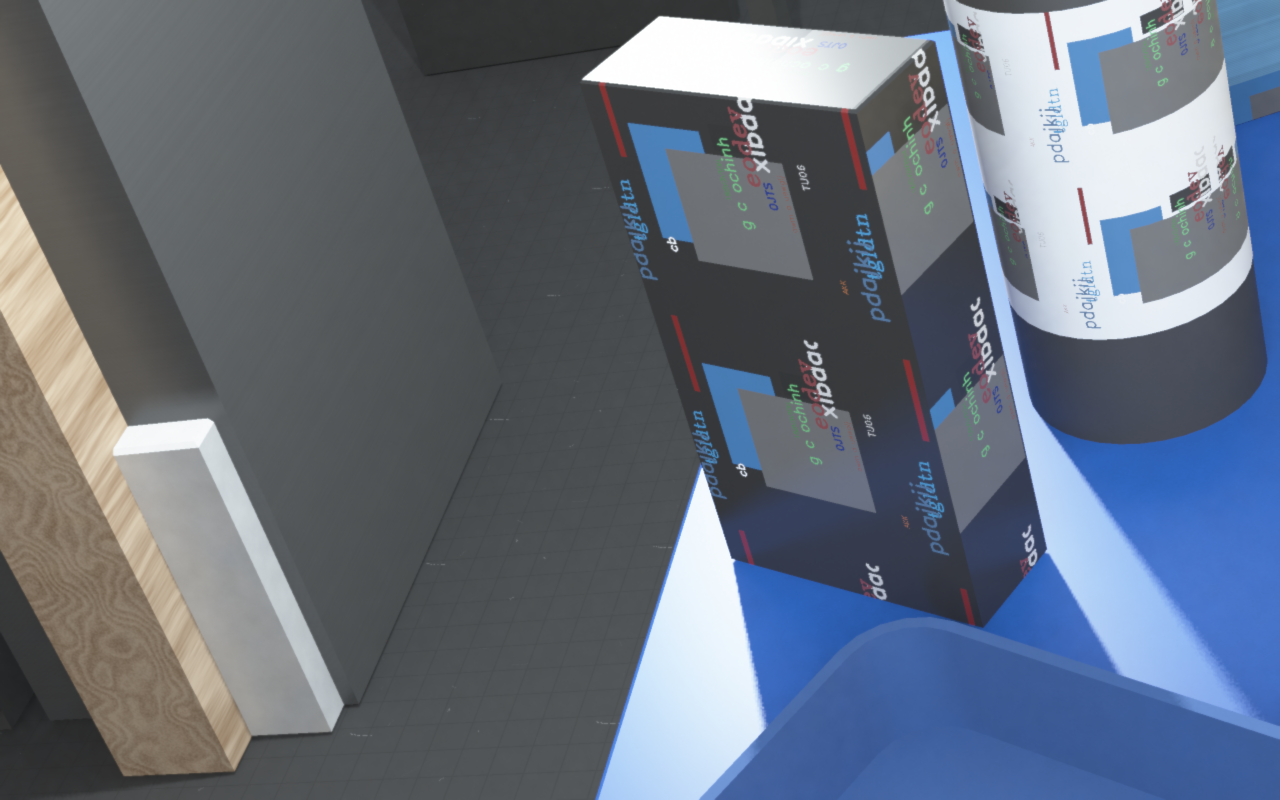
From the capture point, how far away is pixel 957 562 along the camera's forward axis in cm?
63.9

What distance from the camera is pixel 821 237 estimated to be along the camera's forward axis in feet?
1.945

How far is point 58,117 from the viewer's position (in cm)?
167.4

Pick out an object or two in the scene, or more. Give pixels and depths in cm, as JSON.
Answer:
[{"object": "box", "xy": [824, 306], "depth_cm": 60.8}]

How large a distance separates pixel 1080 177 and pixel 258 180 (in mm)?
1334

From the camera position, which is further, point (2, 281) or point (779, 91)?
point (2, 281)

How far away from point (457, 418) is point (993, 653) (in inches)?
66.15

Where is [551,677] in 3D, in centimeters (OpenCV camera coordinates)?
(-7.6, 23.9, 194.9)

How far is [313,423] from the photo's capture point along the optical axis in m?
1.953

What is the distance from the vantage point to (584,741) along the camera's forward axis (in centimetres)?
187.0

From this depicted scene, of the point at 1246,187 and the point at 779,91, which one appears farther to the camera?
the point at 1246,187

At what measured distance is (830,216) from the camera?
23.07 inches

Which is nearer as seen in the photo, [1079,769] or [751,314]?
[1079,769]

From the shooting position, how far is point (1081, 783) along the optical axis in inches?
23.08

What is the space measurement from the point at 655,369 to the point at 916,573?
1.658 metres

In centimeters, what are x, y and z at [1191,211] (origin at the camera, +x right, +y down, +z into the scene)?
(16.1, -5.5, 65.9)

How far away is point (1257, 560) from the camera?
0.642 meters

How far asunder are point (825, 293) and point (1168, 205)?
0.118 metres
